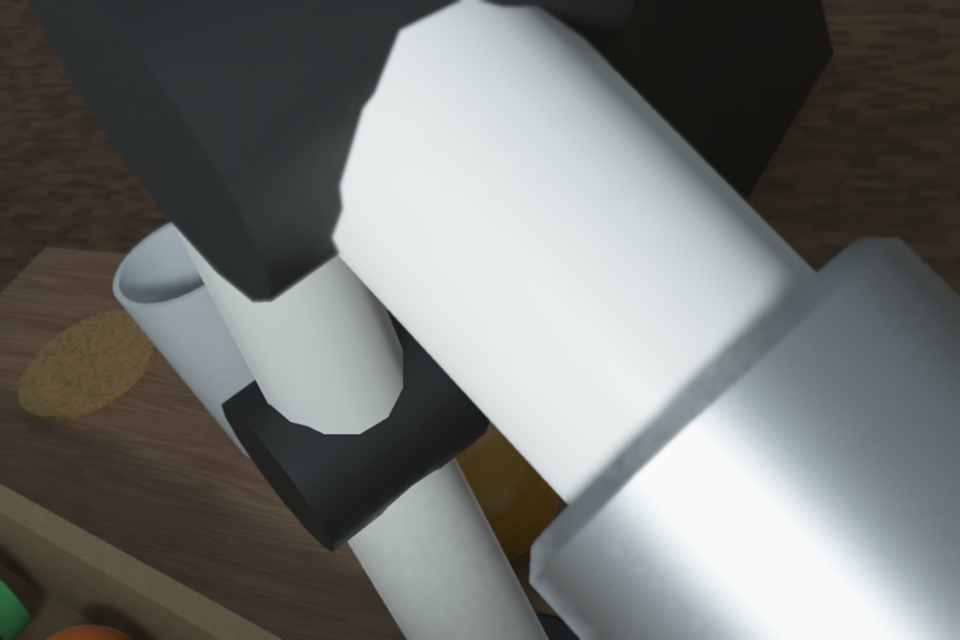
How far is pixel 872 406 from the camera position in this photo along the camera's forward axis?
159 millimetres

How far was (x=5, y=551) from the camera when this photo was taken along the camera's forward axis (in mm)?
711

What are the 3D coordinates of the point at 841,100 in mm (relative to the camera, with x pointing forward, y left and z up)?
(2463, -583, 354)

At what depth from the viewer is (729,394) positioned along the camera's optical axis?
159 mm

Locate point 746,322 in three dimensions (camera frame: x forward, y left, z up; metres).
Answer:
(0.172, -0.030, 0.000)

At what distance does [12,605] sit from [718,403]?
57.7 cm

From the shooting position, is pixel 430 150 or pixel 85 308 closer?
pixel 430 150

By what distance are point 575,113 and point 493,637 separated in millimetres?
342

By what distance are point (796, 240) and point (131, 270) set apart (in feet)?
5.431

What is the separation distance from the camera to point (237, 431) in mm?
459

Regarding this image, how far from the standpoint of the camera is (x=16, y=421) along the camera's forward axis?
0.842 m

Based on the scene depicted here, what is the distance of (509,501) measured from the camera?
596mm

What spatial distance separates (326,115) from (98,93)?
4.3 centimetres

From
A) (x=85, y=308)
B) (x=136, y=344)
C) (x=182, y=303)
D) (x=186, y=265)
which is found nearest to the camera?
(x=182, y=303)

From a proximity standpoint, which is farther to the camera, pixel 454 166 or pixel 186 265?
pixel 186 265

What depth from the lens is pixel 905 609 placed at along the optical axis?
15.4cm

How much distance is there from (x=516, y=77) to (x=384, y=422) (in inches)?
10.33

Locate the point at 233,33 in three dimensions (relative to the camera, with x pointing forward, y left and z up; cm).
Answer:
(17.1, 2.8, 3.2)

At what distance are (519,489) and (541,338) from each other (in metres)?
0.427

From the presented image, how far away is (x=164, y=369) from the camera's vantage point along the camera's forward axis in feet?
2.721

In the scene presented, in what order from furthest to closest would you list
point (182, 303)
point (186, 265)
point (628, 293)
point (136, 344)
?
point (136, 344)
point (186, 265)
point (182, 303)
point (628, 293)

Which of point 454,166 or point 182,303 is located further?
point 182,303

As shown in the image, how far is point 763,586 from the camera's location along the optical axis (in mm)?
158
